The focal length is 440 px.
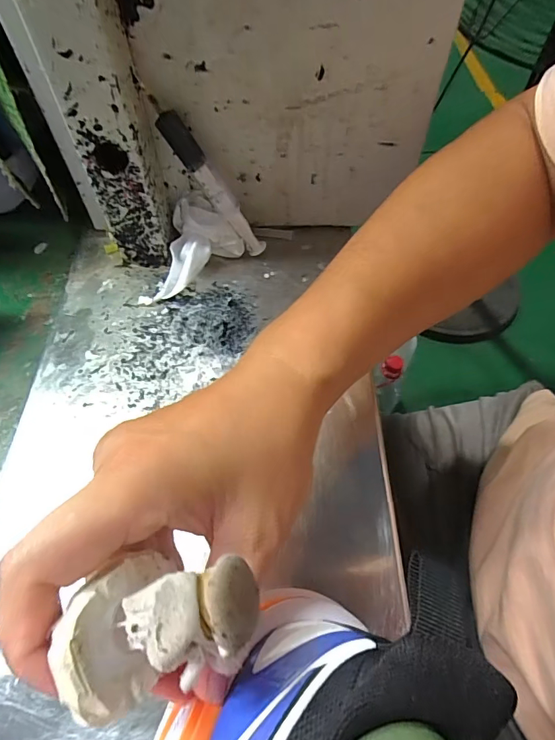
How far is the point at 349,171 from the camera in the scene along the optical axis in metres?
0.33

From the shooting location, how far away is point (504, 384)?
112.1 cm

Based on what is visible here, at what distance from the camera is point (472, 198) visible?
0.22m

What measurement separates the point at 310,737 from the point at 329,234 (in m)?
0.34

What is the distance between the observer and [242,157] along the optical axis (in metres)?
0.32

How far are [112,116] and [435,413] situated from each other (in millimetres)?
408

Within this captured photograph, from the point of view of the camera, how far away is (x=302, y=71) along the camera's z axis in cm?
27.0

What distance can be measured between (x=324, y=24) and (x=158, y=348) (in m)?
0.23

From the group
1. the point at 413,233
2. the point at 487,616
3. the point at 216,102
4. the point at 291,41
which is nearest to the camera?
the point at 413,233

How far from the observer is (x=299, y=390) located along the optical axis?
17.7 cm

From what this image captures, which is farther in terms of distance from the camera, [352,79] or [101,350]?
[101,350]

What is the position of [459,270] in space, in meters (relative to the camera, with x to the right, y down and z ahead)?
(0.096, -0.053, 0.229)

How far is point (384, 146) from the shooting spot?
314mm

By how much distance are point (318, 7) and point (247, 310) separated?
7.43 inches

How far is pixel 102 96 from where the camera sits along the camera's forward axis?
0.24 metres

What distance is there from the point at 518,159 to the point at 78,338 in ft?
0.99

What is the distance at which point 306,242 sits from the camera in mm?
368

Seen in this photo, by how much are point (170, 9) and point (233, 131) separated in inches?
3.05

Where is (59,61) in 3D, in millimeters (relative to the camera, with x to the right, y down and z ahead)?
(-117, -165, 227)

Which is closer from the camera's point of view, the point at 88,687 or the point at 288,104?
the point at 88,687

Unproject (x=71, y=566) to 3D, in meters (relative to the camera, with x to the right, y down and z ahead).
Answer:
(-0.059, 0.055, 0.124)

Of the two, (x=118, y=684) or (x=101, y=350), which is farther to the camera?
(x=101, y=350)

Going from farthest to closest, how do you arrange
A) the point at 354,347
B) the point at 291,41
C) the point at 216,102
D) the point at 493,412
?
the point at 493,412 > the point at 216,102 > the point at 291,41 > the point at 354,347
